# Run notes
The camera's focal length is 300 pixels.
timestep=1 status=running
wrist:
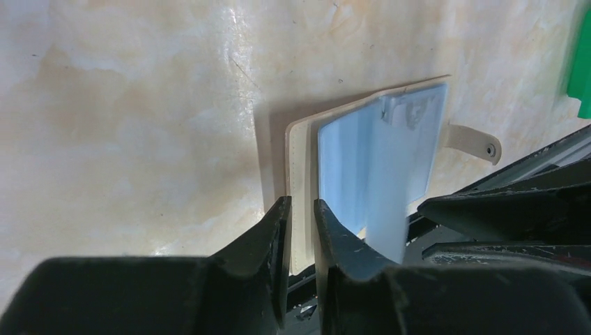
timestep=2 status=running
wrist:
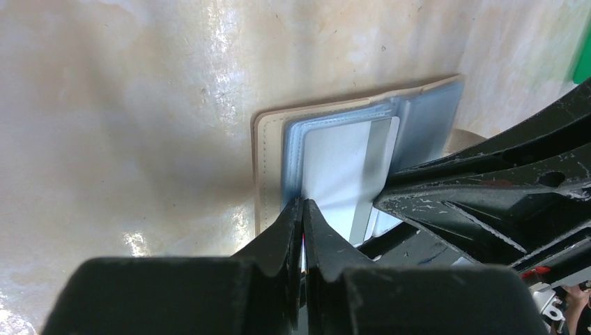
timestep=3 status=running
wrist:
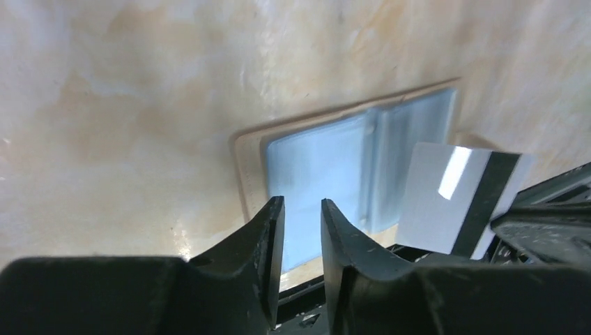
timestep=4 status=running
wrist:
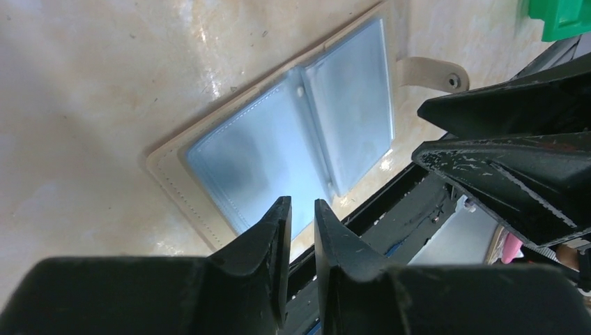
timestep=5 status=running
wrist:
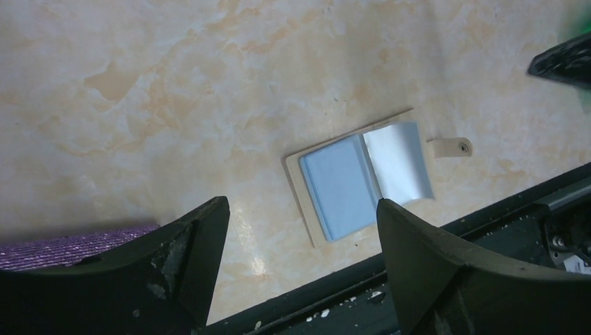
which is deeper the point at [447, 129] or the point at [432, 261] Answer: the point at [447, 129]
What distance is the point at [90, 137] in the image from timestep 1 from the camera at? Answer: roughly 118 mm
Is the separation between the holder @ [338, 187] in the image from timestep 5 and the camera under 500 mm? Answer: yes
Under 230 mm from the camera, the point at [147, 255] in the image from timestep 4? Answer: yes
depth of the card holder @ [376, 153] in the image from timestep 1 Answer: roughly 210 mm
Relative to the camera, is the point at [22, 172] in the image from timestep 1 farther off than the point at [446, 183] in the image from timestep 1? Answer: no
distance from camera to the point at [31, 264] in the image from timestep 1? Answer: roughly 124 mm
